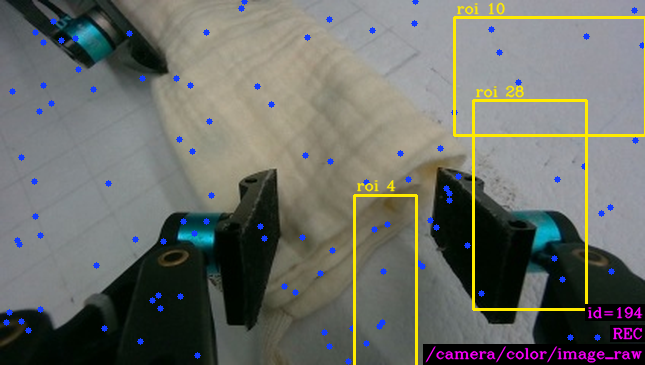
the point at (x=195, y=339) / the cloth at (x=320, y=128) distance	8 cm
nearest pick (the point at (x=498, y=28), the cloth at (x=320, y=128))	the cloth at (x=320, y=128)
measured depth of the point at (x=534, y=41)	15 cm
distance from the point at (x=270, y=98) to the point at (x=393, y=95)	5 cm
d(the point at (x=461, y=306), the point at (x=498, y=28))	13 cm
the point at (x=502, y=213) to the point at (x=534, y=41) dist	12 cm
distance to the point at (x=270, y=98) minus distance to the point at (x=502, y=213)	6 cm
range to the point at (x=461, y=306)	10 cm
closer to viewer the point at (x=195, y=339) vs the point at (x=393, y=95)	the point at (x=195, y=339)
